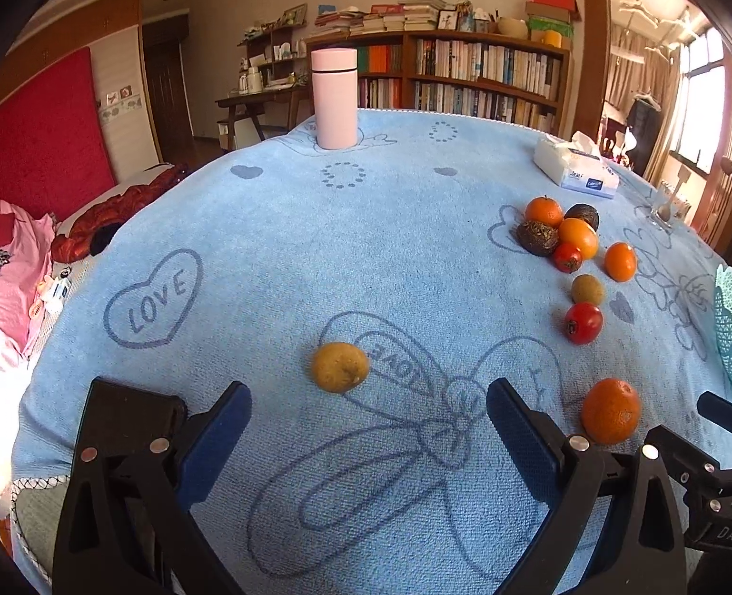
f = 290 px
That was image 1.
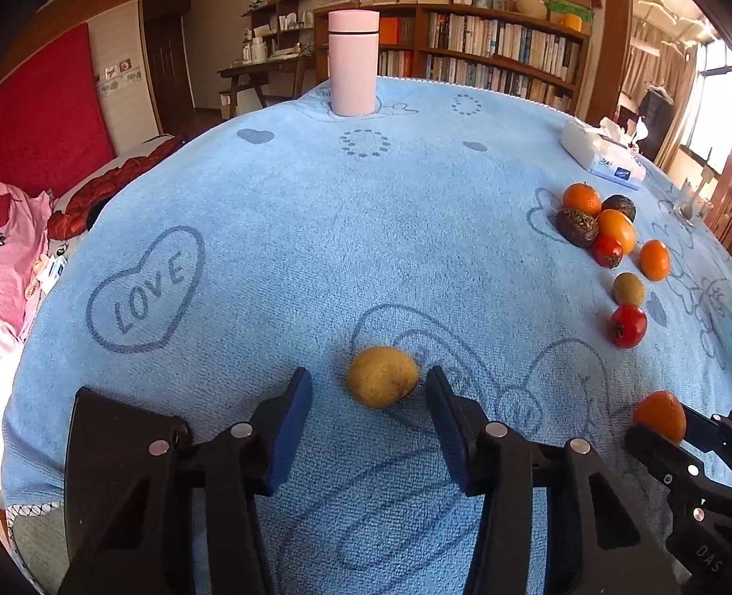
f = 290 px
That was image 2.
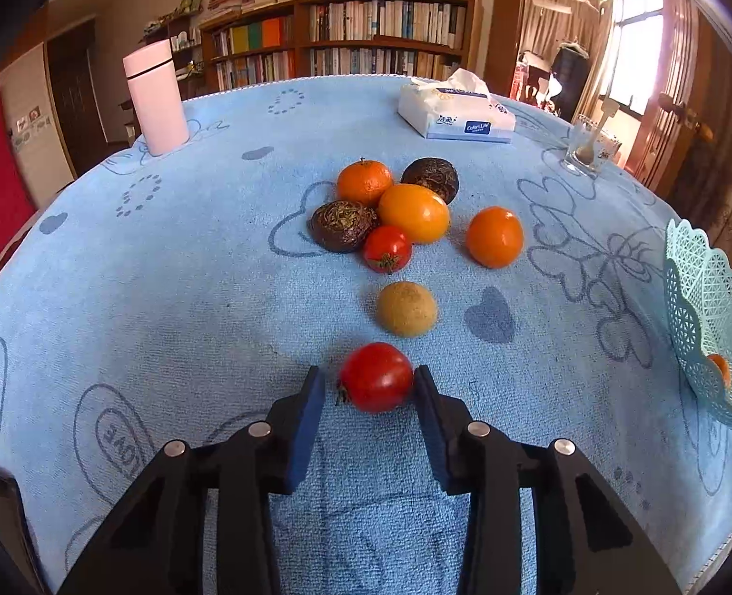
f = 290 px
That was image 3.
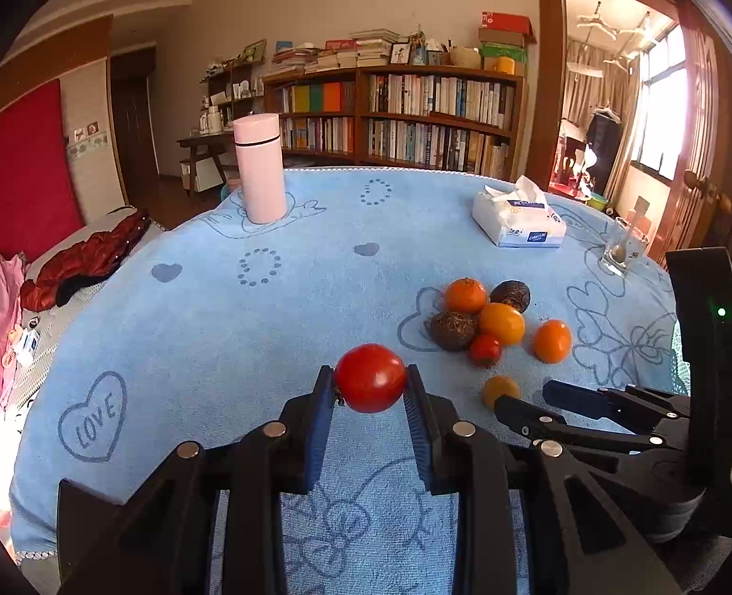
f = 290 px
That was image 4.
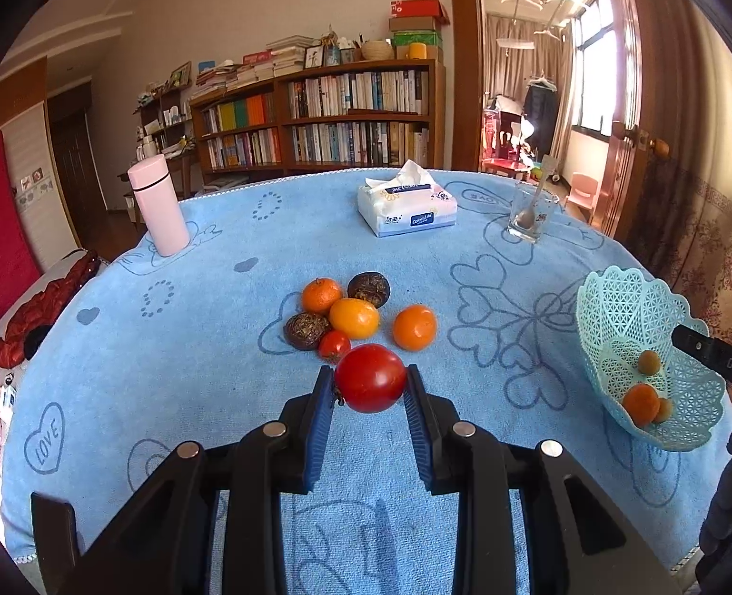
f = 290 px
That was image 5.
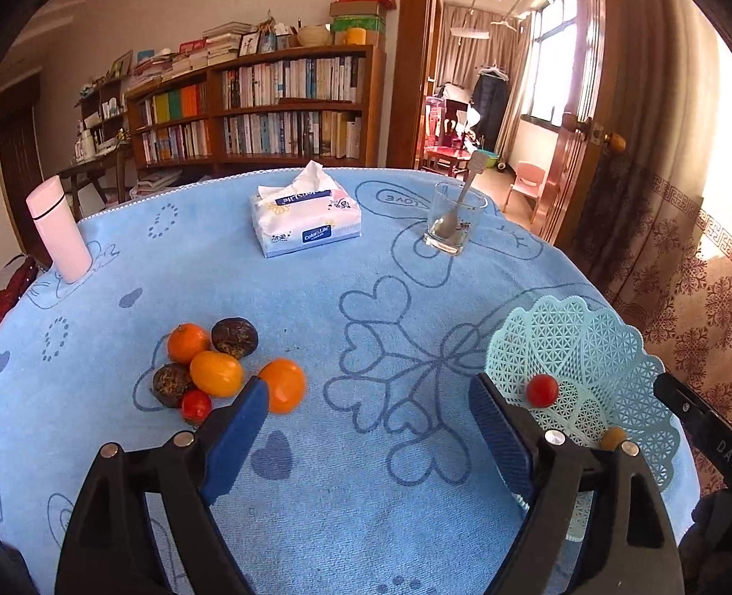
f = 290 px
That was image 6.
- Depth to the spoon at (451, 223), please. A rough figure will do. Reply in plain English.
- 34 cm from the camera.
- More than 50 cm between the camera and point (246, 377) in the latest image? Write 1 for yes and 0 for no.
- 0
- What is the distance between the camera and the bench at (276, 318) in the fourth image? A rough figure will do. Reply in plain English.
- Depth: 25 cm.
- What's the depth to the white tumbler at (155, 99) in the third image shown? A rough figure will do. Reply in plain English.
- It's 22 cm away.
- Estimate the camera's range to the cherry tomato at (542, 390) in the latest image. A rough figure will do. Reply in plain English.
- I'd estimate 20 cm.
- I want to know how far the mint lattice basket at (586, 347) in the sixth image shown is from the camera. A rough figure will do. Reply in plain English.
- Roughly 23 cm.
